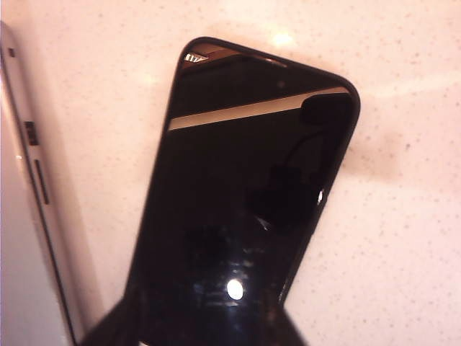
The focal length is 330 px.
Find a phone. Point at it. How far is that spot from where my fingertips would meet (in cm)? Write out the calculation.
Where the fingertips would meet: at (204, 299), depth ≈ 9.6 cm
Phone: at (260, 124), depth ≈ 14.2 cm
Forward = object depth - fingertip depth = 14.2 - 9.6 = 4.6 cm
Right of the fingertips ≈ 2.0 cm
Down from the fingertips ≈ -5.8 cm
Distance = √(forward² + right² + down²) = √(4.6² + 2.0² + (-5.8)²) = 7.7 cm
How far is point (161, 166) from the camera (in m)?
0.163
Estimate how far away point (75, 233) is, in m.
0.201
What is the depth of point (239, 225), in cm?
15.4
